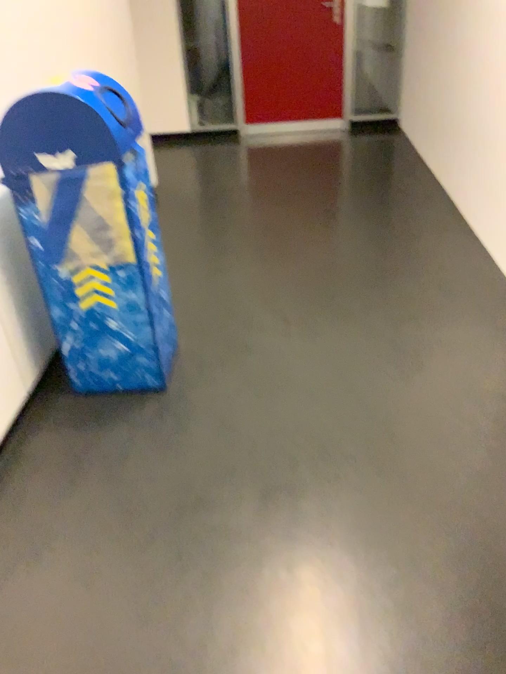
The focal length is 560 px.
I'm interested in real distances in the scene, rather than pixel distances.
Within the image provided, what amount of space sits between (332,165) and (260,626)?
3.89m

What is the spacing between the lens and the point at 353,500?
167cm

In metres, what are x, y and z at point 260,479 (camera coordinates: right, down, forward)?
(0.03, 0.47, 1.77)

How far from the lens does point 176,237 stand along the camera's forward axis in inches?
137

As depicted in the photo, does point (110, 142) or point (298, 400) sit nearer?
point (110, 142)

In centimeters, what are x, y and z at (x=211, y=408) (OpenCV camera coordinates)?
(-15, 29, 208)

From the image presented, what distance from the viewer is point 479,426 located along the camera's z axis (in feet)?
6.21

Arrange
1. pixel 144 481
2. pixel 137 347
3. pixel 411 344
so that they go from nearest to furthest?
pixel 144 481 < pixel 137 347 < pixel 411 344

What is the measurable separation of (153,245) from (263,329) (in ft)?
2.54

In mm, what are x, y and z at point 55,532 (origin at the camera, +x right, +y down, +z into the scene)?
(-576, 593, 1651)

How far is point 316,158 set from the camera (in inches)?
191

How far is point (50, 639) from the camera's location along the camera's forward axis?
1377 millimetres

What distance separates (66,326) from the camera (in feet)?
6.76

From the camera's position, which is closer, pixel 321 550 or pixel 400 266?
pixel 321 550

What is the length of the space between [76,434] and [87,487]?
0.27 metres

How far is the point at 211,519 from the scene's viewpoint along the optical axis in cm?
165

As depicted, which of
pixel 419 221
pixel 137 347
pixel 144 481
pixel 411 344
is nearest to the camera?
pixel 144 481

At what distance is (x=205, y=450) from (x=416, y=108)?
3.74 m

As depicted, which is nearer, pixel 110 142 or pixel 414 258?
pixel 110 142

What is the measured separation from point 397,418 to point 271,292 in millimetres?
1066

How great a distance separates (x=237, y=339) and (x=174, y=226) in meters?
1.43

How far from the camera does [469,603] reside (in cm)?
138

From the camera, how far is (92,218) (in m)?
1.81
